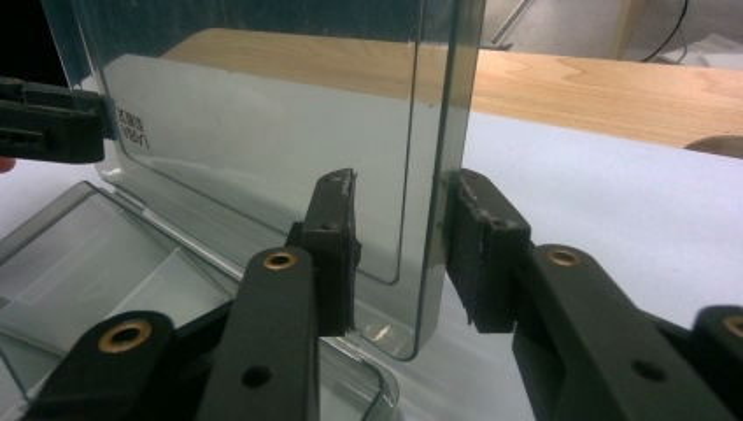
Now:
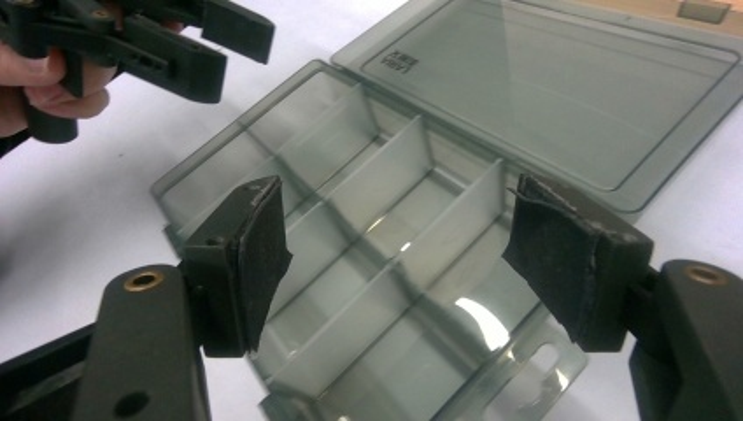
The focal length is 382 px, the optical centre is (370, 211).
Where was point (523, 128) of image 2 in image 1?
hidden
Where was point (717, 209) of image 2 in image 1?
hidden
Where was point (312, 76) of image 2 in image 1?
[86, 199]
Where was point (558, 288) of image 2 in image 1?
on the gripper
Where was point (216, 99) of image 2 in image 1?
moved
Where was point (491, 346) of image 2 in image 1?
out of view
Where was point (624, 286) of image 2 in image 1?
on the gripper
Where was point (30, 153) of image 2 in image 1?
out of view
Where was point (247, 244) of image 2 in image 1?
on the gripper
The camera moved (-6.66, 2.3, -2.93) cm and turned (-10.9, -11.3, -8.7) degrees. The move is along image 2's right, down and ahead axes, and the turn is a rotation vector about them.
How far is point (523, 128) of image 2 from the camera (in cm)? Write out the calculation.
Match in image 1: hidden, so can't triangulate
Depth: about 21.4 cm
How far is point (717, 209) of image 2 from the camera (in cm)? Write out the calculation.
Match in image 1: hidden, so can't triangulate
Depth: about 16.0 cm
